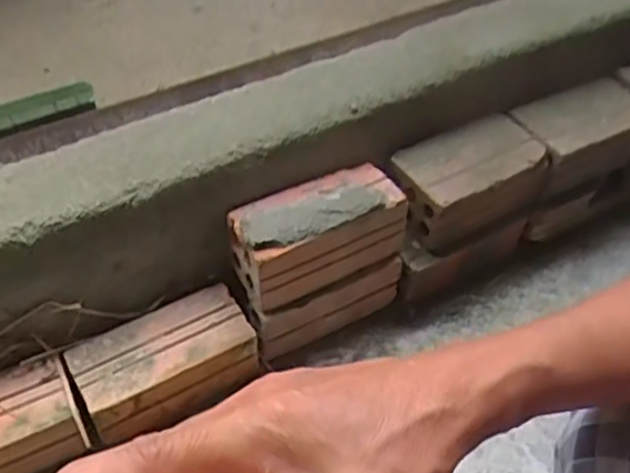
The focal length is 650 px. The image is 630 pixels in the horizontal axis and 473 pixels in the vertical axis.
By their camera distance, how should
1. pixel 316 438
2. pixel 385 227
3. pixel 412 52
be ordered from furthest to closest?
pixel 412 52 → pixel 385 227 → pixel 316 438

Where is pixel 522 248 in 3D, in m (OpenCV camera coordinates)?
(0.264, 0.015, 0.830)

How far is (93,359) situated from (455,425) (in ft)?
1.541

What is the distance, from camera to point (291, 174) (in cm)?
67.0

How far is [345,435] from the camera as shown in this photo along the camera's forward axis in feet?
0.695

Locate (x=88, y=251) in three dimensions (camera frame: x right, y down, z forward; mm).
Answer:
(-205, 14, 592)

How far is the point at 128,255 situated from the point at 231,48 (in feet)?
1.174

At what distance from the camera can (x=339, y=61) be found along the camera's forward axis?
0.720m

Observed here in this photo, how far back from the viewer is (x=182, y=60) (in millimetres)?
807

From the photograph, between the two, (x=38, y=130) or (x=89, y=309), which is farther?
(x=38, y=130)

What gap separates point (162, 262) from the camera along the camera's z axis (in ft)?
2.083

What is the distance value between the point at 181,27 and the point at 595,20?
584 millimetres

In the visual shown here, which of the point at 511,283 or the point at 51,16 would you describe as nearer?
the point at 511,283

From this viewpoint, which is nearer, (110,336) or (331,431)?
(331,431)

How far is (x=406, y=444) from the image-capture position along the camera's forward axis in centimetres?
21.3

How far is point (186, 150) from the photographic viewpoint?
2.041ft

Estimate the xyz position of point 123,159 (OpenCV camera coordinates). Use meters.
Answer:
(-0.179, -0.072, 0.612)

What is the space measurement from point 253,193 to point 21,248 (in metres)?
0.217

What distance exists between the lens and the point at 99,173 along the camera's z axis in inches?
23.62

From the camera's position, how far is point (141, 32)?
85.0 centimetres

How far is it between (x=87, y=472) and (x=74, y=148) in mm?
484

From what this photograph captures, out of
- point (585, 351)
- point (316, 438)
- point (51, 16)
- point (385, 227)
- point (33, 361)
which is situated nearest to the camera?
point (316, 438)

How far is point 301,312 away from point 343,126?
7.81 inches
